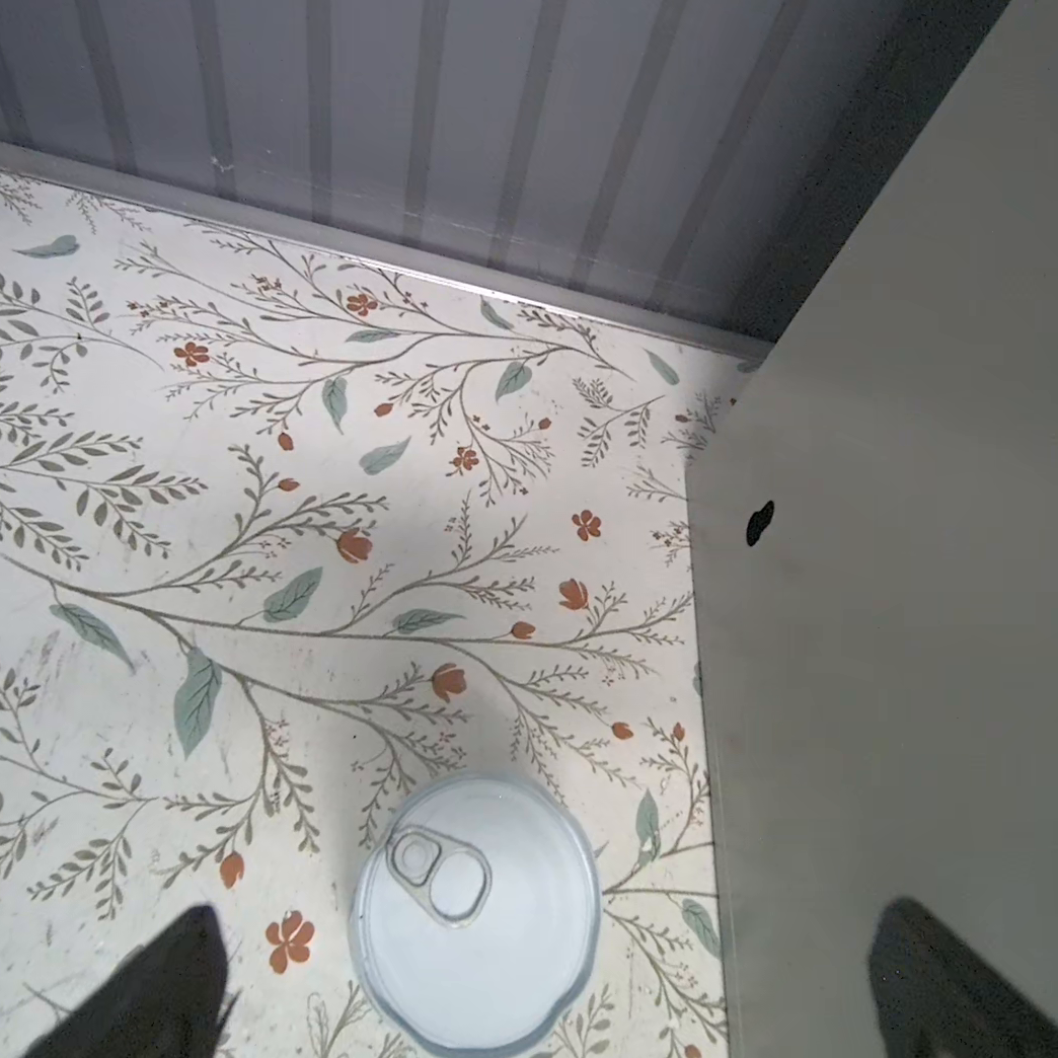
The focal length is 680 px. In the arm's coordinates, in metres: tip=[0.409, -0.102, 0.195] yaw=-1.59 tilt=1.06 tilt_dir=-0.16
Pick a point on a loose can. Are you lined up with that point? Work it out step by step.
Loose can: pixel (475, 912)
Going straight down, the gripper lands at: (436, 989)
Error right in the picture: about 0.010 m
Error up in the picture: about 0.018 m
Picture right, in the arm's axes = (cos(yaw), sin(yaw)) = (cos(-1.59), sin(-1.59)) = (-0.019, -1.000)
Picture up, in the arm's axes = (-sin(yaw), cos(yaw)) = (1.000, -0.019)
Move = error right * picture right + error up * picture up = 0.010 * (-0.019, -1.000) + 0.018 * (1.000, -0.019) = (0.018, -0.010) m
Goal = tip + move = (0.409, -0.102) + (0.018, -0.010) = (0.427, -0.112) m
Length of the move = sqrt(0.018^2 + (-0.010)^2) = 0.021 m
Lined up (within 0.02 m)? 0.021 >= 0.02, so no
